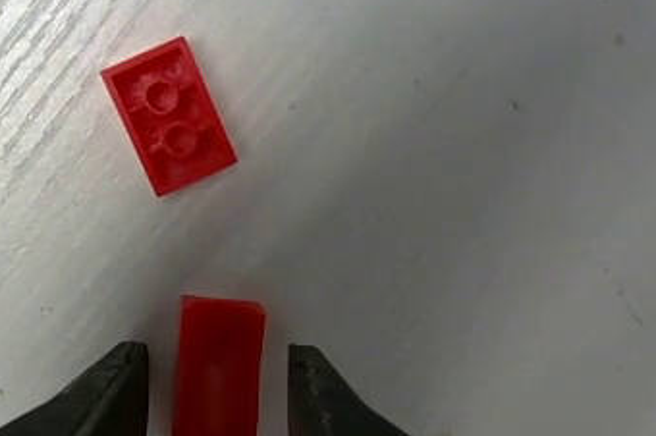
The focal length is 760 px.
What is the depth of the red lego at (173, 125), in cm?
13.4
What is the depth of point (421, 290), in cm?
15.6
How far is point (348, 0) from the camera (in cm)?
14.2
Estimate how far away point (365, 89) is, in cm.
14.6
